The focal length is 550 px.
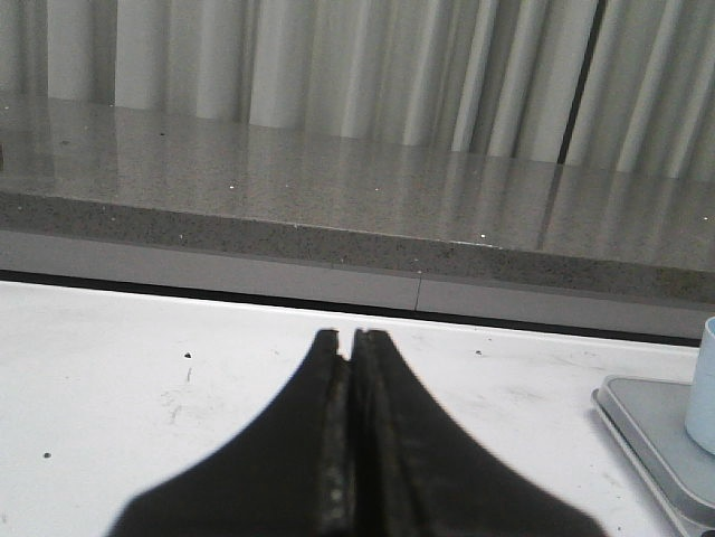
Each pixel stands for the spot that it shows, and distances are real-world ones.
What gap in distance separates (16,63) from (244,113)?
0.46m

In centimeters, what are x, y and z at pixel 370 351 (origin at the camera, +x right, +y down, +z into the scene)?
(0.2, 2.1, 10.5)

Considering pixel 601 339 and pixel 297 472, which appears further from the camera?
pixel 601 339

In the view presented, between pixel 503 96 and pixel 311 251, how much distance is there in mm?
756

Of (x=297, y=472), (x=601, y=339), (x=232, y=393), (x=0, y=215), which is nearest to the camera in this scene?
(x=297, y=472)

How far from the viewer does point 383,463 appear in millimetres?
74

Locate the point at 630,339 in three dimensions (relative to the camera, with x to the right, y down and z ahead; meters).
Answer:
(0.311, 0.109, 0.631)

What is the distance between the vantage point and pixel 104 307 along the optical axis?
54.8cm

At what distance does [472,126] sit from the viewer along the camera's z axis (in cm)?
118.1

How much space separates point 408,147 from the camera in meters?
1.16

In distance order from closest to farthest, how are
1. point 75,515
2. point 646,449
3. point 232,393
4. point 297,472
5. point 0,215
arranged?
point 297,472 < point 75,515 < point 646,449 < point 232,393 < point 0,215

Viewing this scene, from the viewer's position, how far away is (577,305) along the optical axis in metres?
0.61

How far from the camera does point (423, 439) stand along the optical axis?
0.241 ft

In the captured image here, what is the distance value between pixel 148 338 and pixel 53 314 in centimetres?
10.0

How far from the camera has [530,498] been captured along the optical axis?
60 millimetres

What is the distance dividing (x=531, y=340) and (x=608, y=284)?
104 mm

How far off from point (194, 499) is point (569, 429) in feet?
1.51

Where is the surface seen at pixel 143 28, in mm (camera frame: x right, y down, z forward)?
(-420, -420, 1081)

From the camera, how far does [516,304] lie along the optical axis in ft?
2.01

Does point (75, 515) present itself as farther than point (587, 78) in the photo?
No

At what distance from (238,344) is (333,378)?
440mm

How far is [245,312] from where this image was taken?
0.57 meters
